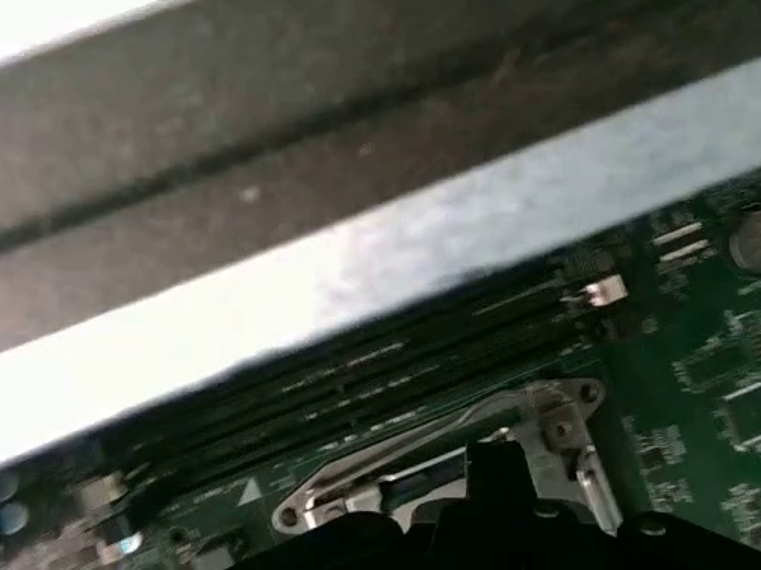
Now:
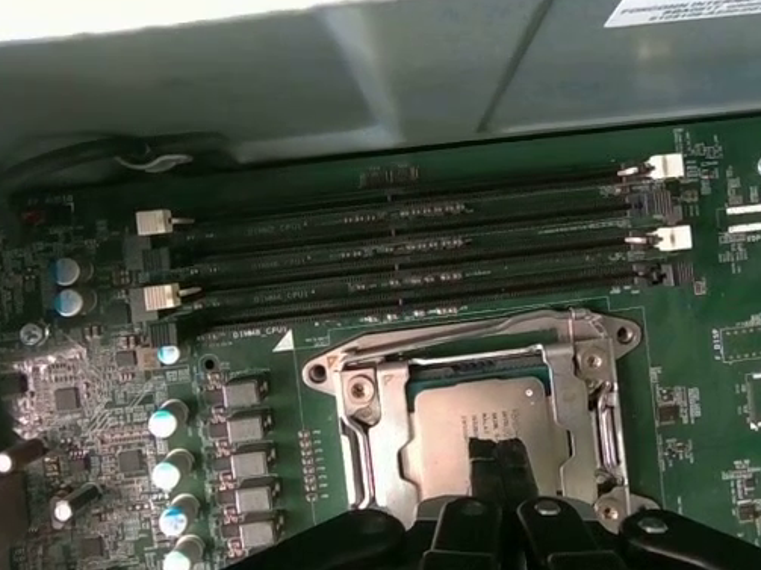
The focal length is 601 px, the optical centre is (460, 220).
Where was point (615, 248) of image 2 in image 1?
[553, 312]
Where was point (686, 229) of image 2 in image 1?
[615, 279]
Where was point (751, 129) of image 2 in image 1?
hidden
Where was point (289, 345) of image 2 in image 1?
[254, 494]
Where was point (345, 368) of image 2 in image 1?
[316, 503]
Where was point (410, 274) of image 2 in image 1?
[358, 390]
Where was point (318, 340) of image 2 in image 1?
[282, 482]
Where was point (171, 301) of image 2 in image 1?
[115, 492]
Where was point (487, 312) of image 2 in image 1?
[445, 407]
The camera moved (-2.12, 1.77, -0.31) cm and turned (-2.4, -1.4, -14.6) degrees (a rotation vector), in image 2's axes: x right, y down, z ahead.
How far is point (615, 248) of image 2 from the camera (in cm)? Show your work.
Same point in image 1: (553, 312)
Lens distortion: small
With the camera's turn undone = (553, 312) rotated by (2.4, 1.4, 14.6) degrees = (544, 309)
Parallax in x = 544 - 615 = -71 px
Pixels from centre = 544 - 460 = 84 px
Depth = (focal length · move right - pixels from centre · move ahead) / parallax = (601 · (-2.12) - 84 · (-0.31)) / (-71) = (-1274.12 - (-26.04)) / (-71) = -1248.08 / (-71) = 17.6 cm
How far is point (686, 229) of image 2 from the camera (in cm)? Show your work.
Same point in image 1: (615, 279)
Lens distortion: small
With the camera's turn undone = (615, 279) rotated by (2.4, 1.4, 14.6) degrees = (613, 293)
Parallax in x = 613 - 686 = -73 px
Pixels from centre = 613 - 460 = 153 px
Depth = (focal length · move right - pixels from centre · move ahead) / parallax = (601 · (-2.12) - 153 · (-0.31)) / (-73) = (-1274.12 - (-47.43)) / (-73) = -1226.69 / (-73) = 16.8 cm
